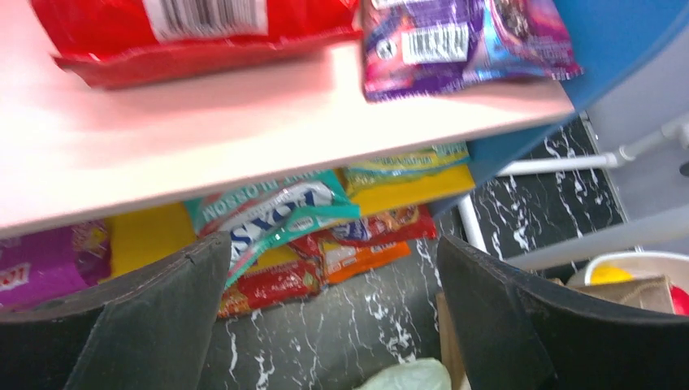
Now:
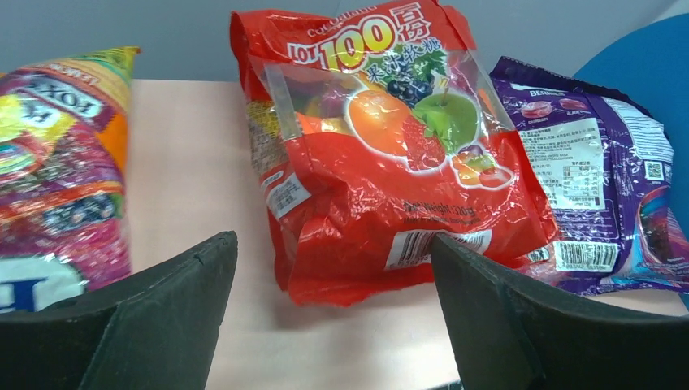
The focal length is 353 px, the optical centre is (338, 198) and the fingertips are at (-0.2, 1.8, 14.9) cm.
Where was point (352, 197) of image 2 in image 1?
out of view
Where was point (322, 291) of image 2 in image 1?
[101, 64]
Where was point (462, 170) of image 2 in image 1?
out of view
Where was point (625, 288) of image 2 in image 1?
[492, 81]
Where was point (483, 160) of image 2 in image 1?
out of view
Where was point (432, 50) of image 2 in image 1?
out of view
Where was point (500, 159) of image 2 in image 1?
out of view
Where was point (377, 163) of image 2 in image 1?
out of view
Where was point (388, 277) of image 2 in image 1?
[173, 52]
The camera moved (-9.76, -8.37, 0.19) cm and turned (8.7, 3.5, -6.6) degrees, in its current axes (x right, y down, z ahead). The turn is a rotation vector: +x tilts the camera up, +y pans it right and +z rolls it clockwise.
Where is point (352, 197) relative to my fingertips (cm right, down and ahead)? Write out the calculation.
In image 1: out of view, so can't triangulate
Estimated depth ≈ 13.2 cm
Right of the camera = (x - centre x) · depth / focal length = (352 - 338) · 13.2 / 353 = 0.5 cm
Down from the camera = (y - centre y) · depth / focal length = (197 - 198) · 13.2 / 353 = 0.0 cm
From the fingertips = (right, down, depth) - fingertips = (0.5, 0.0, 13.2) - (-0.2, 1.8, 14.9) = (0.7, -1.8, -1.7) cm
Between the fingers? no
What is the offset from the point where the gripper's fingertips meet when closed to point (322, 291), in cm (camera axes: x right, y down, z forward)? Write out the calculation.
In image 1: (101, 64)
Lens distortion: small
Corrected for the turn = (101, 64) rotated by (-8.7, -3.5, 6.6) degrees = (96, 91)
Disparity in x = 96 - 322 = -226 px
Pixels from centre = 96 - 338 = -242 px
Depth = (focal length · move right - pixels from centre · move ahead) / disparity = (353 · (-9.76) - (-242) · 0.19) / (-226) = (-3445.28 - (-45.98)) / (-226) = -3399.3 / (-226) = 15.0 cm
Right of the camera = (x - centre x) · depth / focal length = (322 - 338) · 15.0 / 353 = -0.7 cm
Down from the camera = (y - centre y) · depth / focal length = (291 - 198) · 15.0 / 353 = 4.0 cm
From the fingertips = (right, down, depth) - fingertips = (-0.7, 4.0, 15.0) - (-0.2, 1.8, 14.9) = (-0.5, 2.2, 0.1) cm
Between the fingers? maybe
